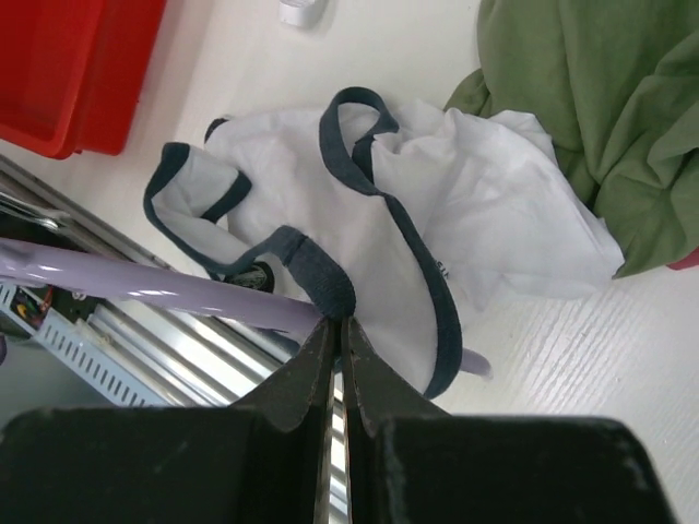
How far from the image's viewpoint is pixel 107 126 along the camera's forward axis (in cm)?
40.2

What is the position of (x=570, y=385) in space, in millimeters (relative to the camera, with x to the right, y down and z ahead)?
(164, 89, 315)

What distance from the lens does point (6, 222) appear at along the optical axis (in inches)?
15.43

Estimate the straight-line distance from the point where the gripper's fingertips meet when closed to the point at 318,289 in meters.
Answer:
0.01

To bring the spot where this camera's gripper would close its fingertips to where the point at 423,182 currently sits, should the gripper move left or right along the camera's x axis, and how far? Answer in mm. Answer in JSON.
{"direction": "right", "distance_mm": 47}

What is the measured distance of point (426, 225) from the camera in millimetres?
280

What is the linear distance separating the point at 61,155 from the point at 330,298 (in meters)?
0.34

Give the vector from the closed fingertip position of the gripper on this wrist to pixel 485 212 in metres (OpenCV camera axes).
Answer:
(0.090, -0.054, 0.123)

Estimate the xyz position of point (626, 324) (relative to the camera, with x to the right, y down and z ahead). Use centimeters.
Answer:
(19.8, 4.2, 30.3)

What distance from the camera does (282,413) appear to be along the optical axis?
0.229 feet

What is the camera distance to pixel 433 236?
0.28 meters

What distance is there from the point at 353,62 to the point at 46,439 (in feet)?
1.25

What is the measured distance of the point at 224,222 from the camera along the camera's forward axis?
0.34 meters

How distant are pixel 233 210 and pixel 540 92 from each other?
0.778 ft

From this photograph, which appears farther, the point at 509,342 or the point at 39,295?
the point at 39,295

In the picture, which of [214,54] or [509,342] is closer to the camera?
[509,342]

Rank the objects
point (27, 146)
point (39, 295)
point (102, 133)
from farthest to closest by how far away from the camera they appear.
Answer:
point (39, 295)
point (102, 133)
point (27, 146)

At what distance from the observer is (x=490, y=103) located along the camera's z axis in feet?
1.02

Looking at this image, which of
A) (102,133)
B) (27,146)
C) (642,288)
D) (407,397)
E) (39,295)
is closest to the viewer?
(407,397)

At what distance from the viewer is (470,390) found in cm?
33.7

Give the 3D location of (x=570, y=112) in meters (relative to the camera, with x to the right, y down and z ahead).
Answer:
(0.148, -0.102, 0.285)

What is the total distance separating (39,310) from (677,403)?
59.6cm

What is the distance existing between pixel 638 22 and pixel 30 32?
57.5 cm

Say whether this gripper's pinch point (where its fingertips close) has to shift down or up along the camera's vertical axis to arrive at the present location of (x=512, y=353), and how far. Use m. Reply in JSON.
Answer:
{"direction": "down", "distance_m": 0.047}

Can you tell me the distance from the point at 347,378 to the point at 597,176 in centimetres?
26.5

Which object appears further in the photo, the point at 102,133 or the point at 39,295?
the point at 39,295

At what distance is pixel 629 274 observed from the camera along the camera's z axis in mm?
294
